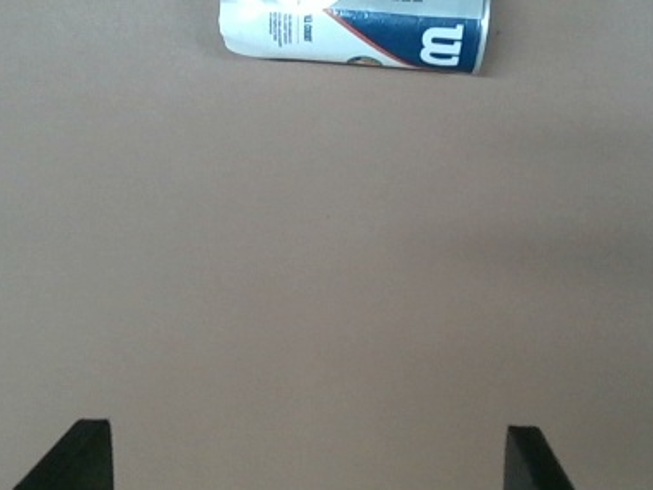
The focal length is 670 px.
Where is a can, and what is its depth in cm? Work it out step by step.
Location: (284, 11)
Endpoints: (221, 6), (486, 26)
Apparent size = √((486 - 221)² + (26 - 6)²) = 266 px
Actual size ≈ 20.9 cm
Depth = focal length × actual size / apparent size = 670 × 20.9 / 266 = 52.6 cm
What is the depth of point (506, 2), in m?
0.564
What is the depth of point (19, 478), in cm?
69.7
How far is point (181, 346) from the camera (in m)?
0.651
